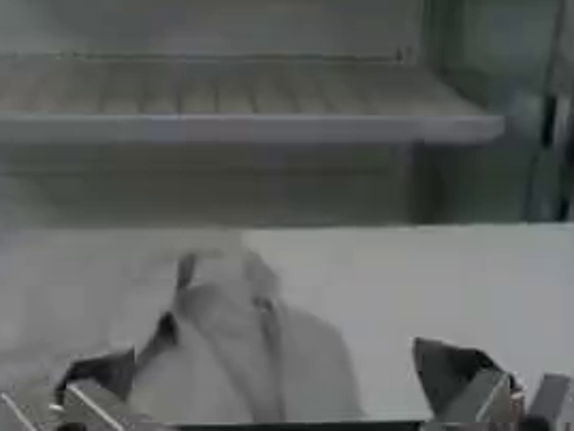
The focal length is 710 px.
Question: What's the distance to pixel (304, 135) from the camera position? (Unit: millimeters)
Answer: 1024 millimeters

Question: What's the distance to pixel (263, 395) from the camera position? (Unit: millimeters)
Answer: 328 millimeters

Question: What's the distance to pixel (94, 252) from the camera position? (Unit: millimeters)
Answer: 457 millimeters

Question: What's the distance to pixel (16, 376) from the camera position? (Unit: millimeters)
Answer: 331 millimeters

